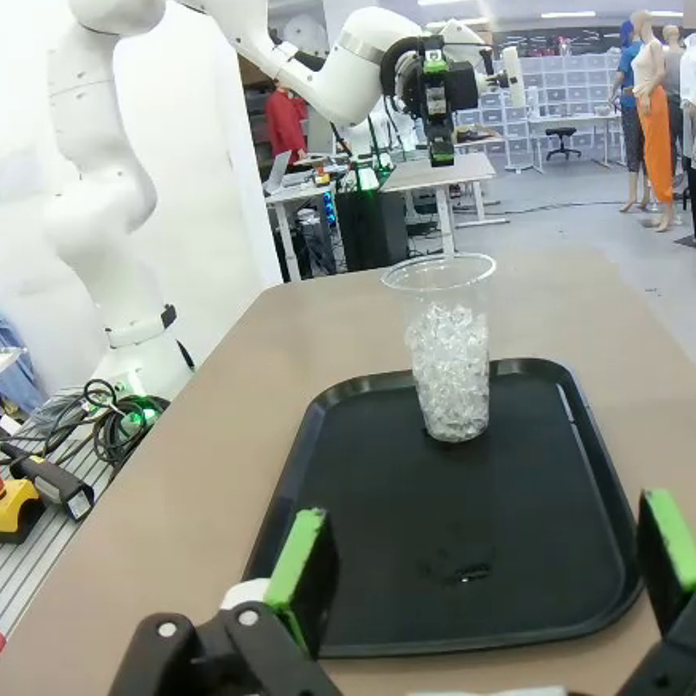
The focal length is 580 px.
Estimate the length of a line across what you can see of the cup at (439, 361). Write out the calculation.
Actual span: about 15.0 cm
Edges: (439, 257), (439, 440)
Span in pixels = 440 - 257 = 183 px
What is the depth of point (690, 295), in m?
2.945
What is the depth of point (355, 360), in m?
0.667
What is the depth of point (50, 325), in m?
2.105
